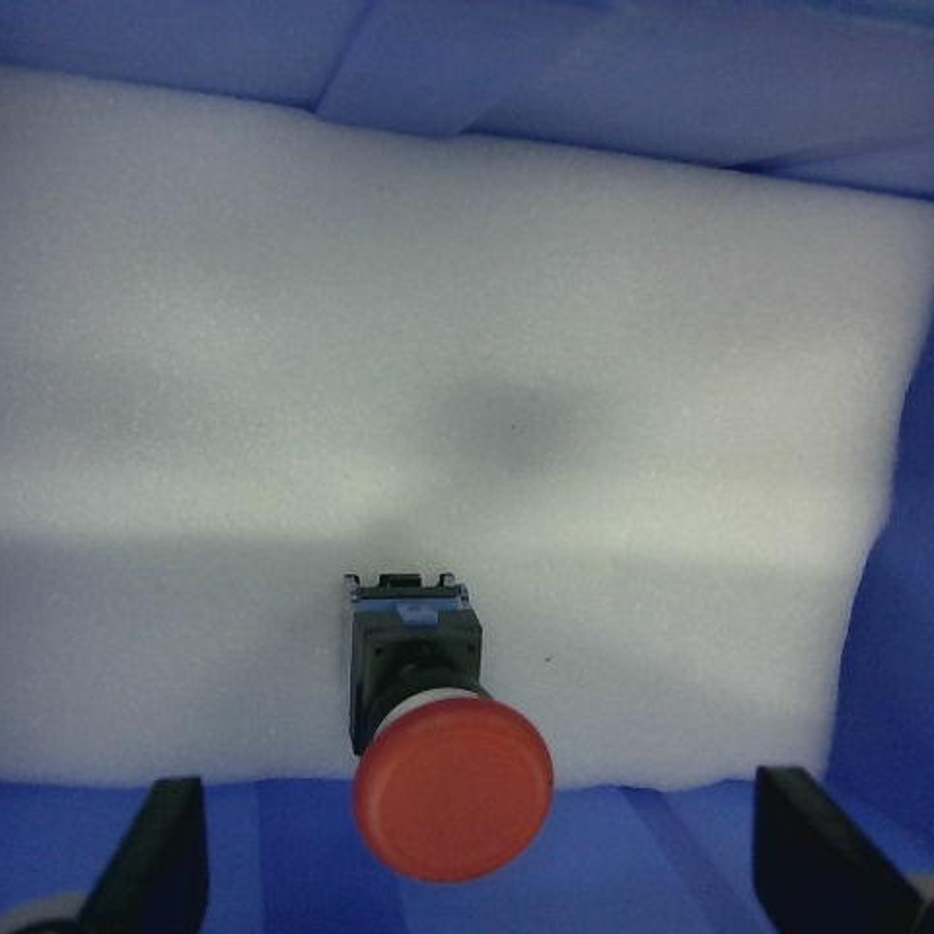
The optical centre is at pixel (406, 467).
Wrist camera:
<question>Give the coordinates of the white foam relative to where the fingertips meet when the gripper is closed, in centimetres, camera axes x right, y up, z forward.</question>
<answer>-5.2, 8.5, 6.0</answer>
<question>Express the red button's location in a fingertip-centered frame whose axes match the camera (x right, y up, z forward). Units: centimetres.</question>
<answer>-0.3, 0.0, 0.7</answer>
